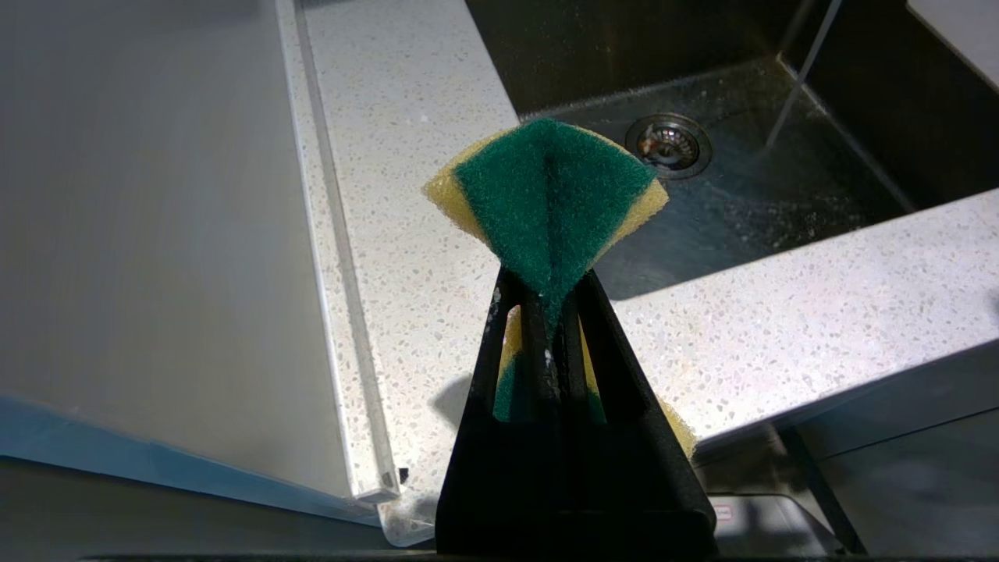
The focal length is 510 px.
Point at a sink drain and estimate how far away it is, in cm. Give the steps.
Pixel: (667, 141)
Opposite edges: (641, 119), (703, 169)
Apparent span = sqrt((703 - 641)^2 + (169 - 119)^2) = 80 px
Actual span: about 11.4 cm
Distance = focal length * actual span / apparent span = 510 * 11.4 / 80 = 72.7 cm
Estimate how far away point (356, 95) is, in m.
0.45
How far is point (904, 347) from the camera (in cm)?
31.9
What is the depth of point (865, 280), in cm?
34.2
